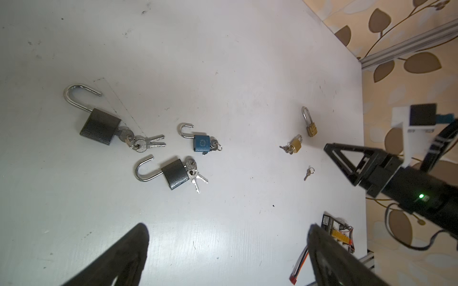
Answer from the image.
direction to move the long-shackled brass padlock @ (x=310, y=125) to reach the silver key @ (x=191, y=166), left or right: left
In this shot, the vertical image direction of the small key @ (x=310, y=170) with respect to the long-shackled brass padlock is down.
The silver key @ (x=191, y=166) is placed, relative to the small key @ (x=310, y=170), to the left in this shot.
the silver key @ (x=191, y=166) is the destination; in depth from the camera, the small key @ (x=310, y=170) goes closer
